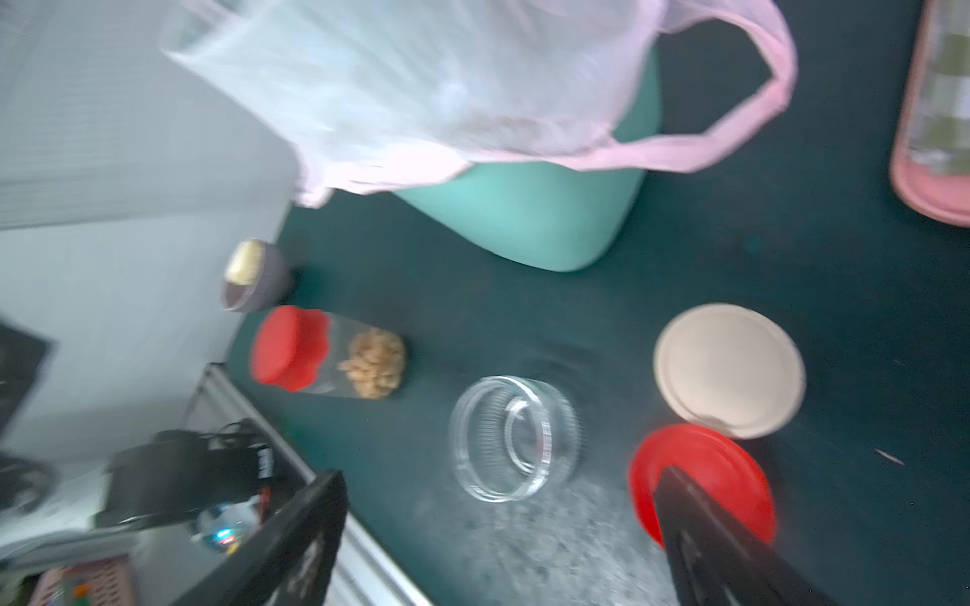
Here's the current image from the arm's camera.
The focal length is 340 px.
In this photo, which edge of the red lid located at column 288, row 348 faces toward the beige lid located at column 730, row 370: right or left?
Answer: right
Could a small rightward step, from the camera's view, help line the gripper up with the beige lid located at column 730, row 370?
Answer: yes
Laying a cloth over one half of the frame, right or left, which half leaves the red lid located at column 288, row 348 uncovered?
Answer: right
